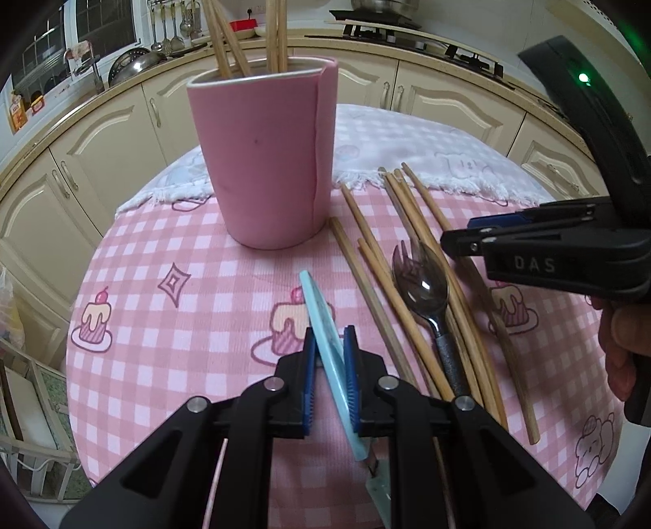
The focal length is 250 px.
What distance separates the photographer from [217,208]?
0.602ft

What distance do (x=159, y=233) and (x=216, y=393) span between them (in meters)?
0.14

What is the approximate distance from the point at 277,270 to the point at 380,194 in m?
0.11

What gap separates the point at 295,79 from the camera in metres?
0.08

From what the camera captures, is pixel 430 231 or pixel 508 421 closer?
pixel 508 421

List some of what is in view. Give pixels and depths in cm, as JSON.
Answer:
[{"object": "light blue flat utensil", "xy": [322, 318], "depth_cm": 12.7}, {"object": "white fringed cloth", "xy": [407, 143], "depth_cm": 25.2}, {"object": "pink cup", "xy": [265, 163], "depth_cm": 11.0}, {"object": "metal spork", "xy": [423, 285], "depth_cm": 14.0}]

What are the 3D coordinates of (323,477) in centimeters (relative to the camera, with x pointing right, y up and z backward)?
(-0.2, -9.8, -9.0)

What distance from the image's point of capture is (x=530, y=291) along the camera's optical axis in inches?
6.00

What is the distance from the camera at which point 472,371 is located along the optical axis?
117mm

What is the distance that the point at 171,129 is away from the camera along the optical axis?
0.79m

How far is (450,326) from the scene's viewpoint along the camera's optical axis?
13.3 centimetres

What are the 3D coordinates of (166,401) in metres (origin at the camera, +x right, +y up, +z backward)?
(-0.088, -0.071, -0.102)

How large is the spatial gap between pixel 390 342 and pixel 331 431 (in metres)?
0.06

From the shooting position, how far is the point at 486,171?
0.24 meters

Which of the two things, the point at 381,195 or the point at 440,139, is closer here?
the point at 381,195

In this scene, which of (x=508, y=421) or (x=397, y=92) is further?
(x=397, y=92)

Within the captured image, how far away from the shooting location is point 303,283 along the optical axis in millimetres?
144

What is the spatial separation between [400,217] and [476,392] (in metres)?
0.13
